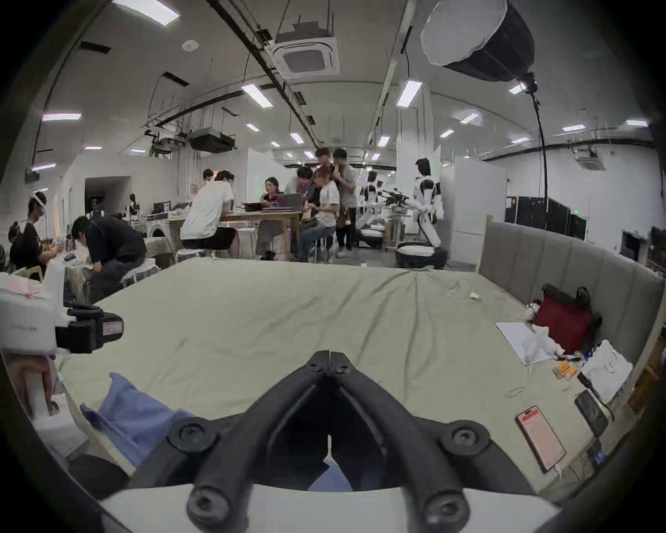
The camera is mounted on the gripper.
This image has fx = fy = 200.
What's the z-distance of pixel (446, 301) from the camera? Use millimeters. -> 703 mm.
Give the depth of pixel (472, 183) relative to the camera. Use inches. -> 94.7 in.
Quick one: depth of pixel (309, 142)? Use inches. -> 274.4 in.
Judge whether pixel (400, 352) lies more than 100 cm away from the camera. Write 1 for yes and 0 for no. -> 0
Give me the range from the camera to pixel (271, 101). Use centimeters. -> 343.1 cm.
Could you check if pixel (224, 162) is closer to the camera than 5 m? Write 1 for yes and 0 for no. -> 0
